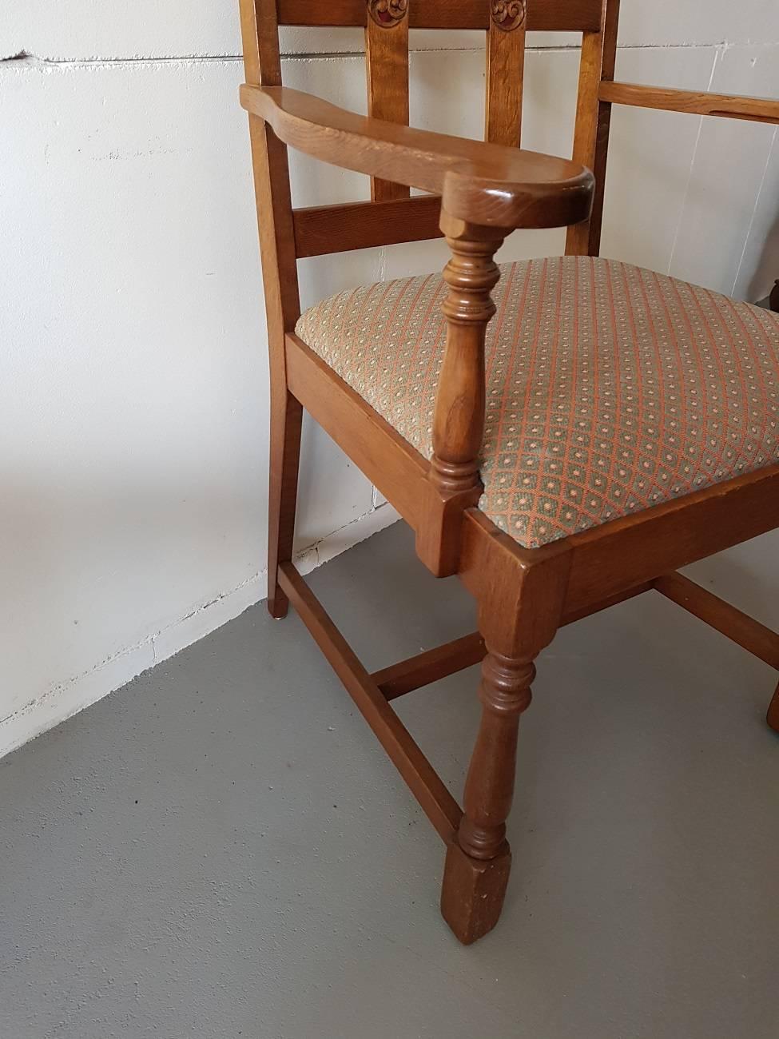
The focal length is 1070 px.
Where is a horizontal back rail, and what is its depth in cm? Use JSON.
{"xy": [366, 224], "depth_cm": 132.3}
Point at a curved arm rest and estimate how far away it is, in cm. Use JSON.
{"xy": [431, 162], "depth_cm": 85.4}
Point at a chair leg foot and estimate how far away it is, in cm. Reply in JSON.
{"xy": [473, 893], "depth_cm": 116.4}
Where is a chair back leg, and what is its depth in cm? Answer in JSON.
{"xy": [283, 487], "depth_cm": 147.8}
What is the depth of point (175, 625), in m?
1.581
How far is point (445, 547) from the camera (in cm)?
101.1
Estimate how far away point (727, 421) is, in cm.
104.8
